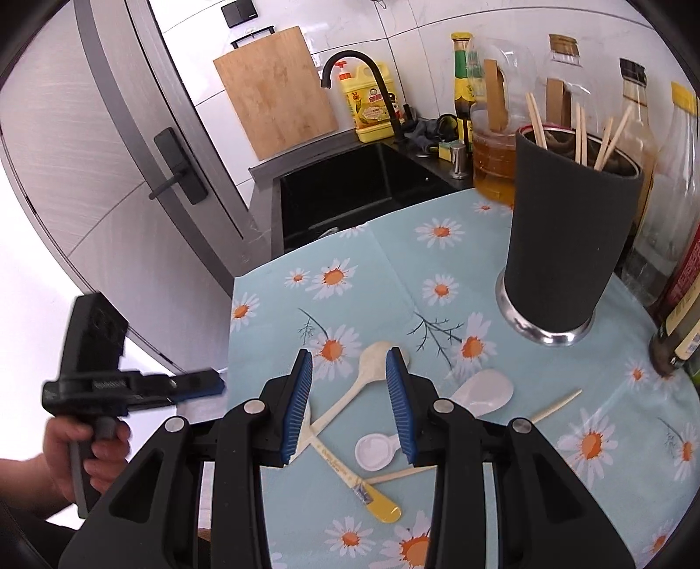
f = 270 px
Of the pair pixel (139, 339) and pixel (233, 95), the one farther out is pixel (139, 339).
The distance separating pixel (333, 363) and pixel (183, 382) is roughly 13.9 centimetres.
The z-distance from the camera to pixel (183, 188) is 69.9 centimetres.
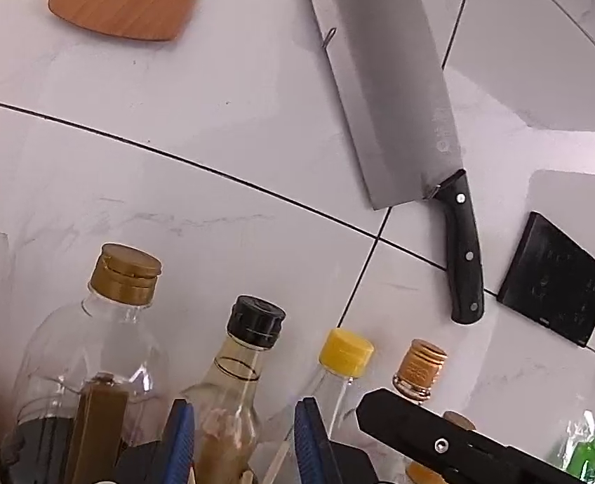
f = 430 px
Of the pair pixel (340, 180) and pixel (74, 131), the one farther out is pixel (340, 180).
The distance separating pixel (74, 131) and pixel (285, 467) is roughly 26.7 centimetres.
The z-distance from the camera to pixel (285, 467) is 26.6 centimetres.
